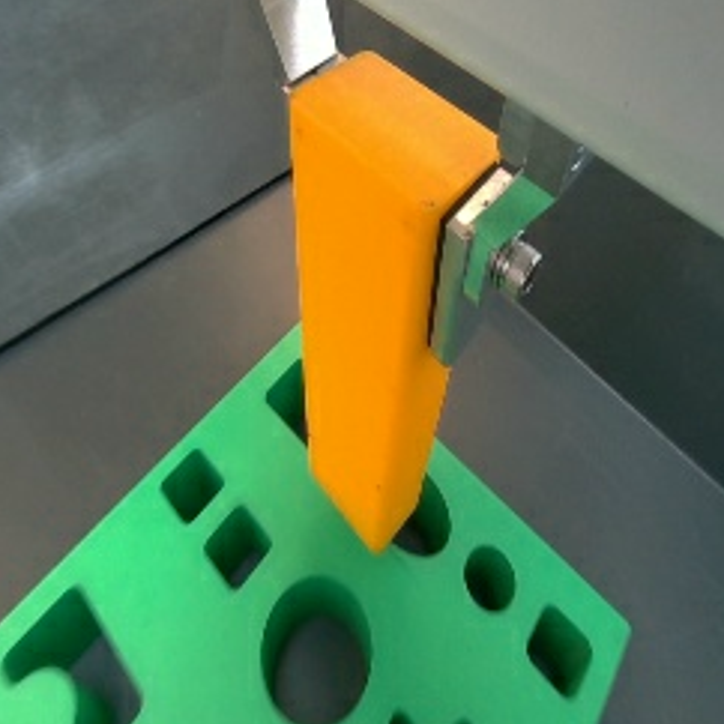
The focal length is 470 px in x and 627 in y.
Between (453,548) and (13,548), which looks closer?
(453,548)

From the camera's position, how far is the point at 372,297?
127 mm

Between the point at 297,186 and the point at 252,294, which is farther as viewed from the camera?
the point at 252,294

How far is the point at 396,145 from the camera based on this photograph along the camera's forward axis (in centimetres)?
11.1

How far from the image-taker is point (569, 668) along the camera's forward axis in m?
0.240

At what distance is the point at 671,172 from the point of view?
68 mm

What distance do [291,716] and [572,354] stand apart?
0.287 m

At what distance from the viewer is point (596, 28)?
0.068 metres

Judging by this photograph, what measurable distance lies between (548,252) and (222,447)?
0.267 metres

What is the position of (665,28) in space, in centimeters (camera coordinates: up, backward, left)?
(3.3, -6.2, -4.1)

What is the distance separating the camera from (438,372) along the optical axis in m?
0.153

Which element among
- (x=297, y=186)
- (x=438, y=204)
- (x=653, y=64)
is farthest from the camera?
(x=297, y=186)

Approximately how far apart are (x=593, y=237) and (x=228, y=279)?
29.1cm

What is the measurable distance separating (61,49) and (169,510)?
0.317m

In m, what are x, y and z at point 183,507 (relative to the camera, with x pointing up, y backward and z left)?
(-0.066, -0.281, 0.108)

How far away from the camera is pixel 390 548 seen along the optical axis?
9.65 inches

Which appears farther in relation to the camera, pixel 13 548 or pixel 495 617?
pixel 13 548

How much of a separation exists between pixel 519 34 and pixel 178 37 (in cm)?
44.0

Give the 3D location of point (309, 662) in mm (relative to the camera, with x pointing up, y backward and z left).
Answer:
(-127, -261, 29)

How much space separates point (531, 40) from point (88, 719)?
0.875ft

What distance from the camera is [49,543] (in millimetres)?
288

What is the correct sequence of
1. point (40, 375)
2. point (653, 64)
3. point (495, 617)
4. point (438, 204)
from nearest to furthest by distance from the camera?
point (653, 64) → point (438, 204) → point (495, 617) → point (40, 375)

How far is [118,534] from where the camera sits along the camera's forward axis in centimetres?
24.3
